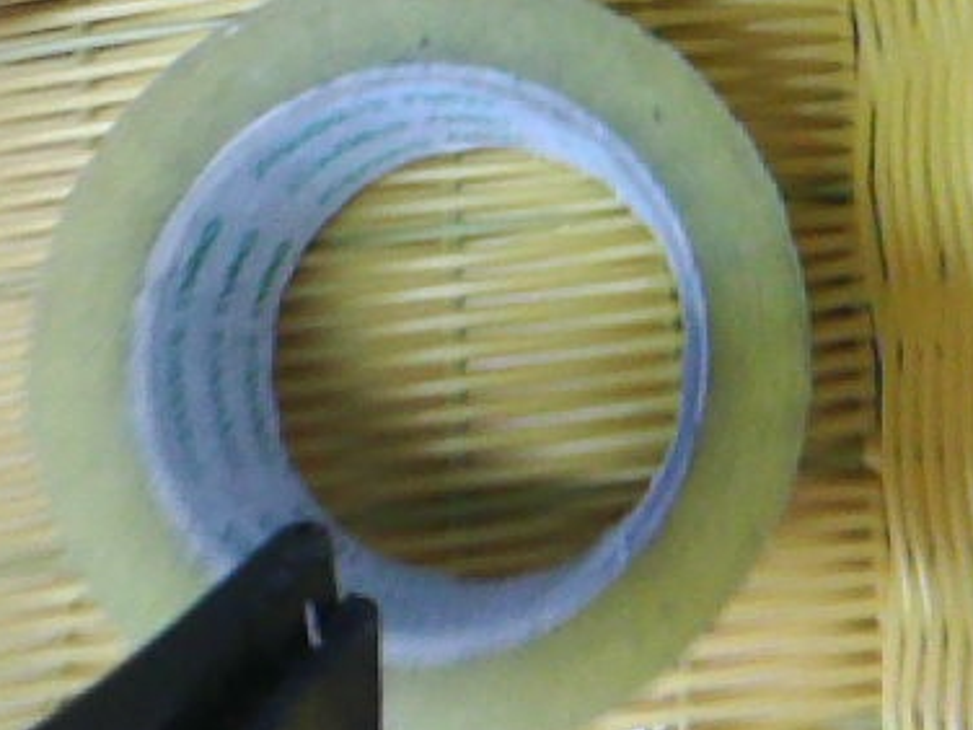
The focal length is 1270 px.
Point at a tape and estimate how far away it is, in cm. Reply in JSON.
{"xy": [353, 78], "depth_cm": 18.7}
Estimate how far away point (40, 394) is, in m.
0.183
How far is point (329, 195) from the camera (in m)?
0.224
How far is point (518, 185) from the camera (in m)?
0.238
